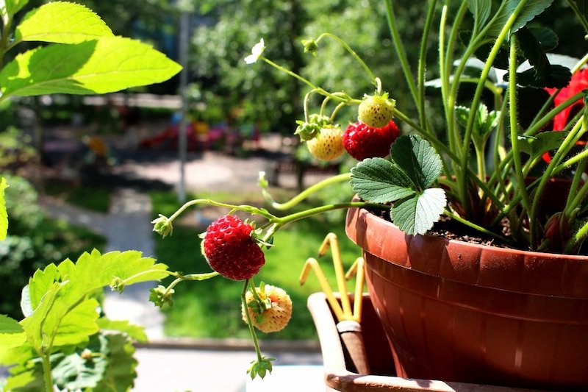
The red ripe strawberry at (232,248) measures 2.6 cm across.
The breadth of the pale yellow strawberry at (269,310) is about 2.3 cm.
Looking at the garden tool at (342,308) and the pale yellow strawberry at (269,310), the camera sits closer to the pale yellow strawberry.
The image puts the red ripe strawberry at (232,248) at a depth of 43.9 cm.
